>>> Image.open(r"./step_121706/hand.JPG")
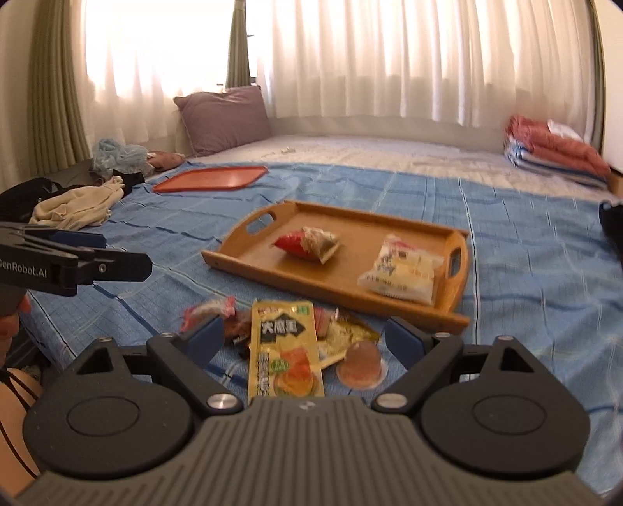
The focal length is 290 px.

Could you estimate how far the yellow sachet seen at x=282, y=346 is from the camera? 256 millimeters
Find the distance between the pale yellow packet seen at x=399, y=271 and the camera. 338 millimeters
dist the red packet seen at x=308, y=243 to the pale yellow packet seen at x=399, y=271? 130 millimeters
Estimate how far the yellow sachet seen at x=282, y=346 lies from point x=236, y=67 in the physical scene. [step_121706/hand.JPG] 1880 millimeters
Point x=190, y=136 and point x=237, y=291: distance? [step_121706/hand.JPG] 1325 millimeters
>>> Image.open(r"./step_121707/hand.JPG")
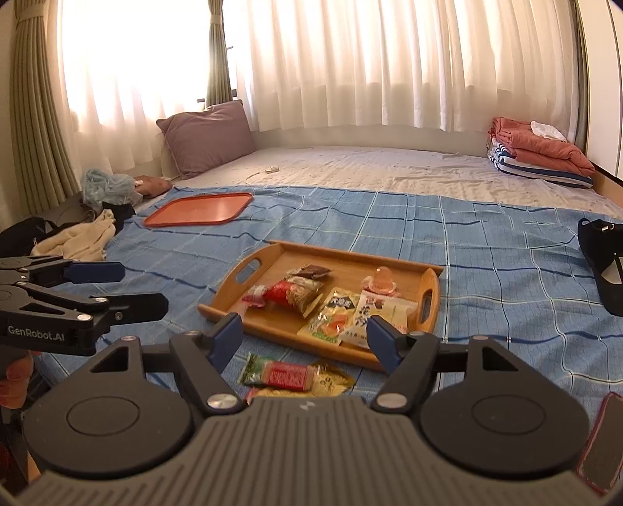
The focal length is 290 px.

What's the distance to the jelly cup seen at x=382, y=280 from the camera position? 471 millimeters
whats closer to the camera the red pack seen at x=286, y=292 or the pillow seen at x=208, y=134 the red pack
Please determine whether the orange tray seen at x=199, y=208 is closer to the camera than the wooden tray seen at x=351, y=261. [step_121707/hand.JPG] no
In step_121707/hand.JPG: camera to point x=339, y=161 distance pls 1370 millimeters
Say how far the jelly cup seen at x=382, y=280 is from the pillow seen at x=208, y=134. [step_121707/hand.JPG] 1406 millimeters
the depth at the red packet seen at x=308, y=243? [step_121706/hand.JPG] 399 millimeters
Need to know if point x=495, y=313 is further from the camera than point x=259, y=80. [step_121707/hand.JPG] no
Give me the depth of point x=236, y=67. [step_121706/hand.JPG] 1580 millimeters
